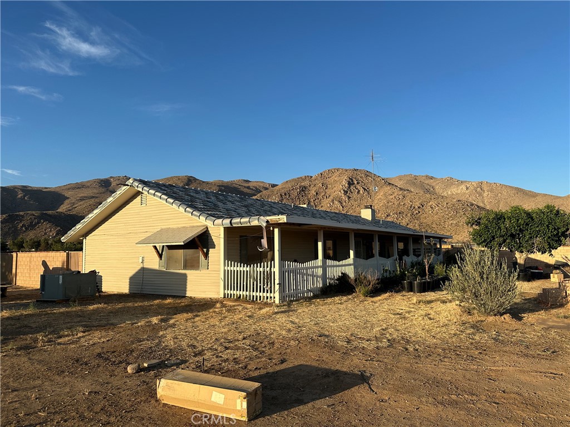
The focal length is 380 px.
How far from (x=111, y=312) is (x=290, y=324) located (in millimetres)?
5406

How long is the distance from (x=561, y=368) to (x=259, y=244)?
10.4 metres

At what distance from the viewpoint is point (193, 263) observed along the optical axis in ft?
44.6

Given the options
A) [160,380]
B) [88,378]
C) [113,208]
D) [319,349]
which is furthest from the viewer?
[113,208]

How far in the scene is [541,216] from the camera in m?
21.6

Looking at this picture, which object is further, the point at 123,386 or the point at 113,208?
the point at 113,208

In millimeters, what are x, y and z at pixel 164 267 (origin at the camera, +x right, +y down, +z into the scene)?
(-4584, 2043, 14383)

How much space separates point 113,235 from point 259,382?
13.4 metres

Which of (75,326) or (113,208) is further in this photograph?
(113,208)

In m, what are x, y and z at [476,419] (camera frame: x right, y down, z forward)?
(1.81, 1.95, 3.57)

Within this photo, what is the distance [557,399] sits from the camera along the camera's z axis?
158 inches

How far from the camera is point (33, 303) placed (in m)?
12.0

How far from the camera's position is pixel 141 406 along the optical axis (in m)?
3.93

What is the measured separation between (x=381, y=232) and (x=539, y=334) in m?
11.2

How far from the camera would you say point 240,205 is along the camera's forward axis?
15.9 meters

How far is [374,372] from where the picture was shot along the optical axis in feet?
16.2

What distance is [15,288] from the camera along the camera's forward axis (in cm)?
1886

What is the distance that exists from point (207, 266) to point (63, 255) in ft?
31.6

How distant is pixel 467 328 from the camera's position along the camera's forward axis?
24.6ft

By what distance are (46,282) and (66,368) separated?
27.2 feet

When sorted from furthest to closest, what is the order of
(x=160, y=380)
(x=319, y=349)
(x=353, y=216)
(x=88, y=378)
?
(x=353, y=216)
(x=319, y=349)
(x=88, y=378)
(x=160, y=380)

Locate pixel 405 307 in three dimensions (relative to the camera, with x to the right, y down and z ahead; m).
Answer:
(3.29, 2.58, 10.33)

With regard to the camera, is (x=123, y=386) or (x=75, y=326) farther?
(x=75, y=326)
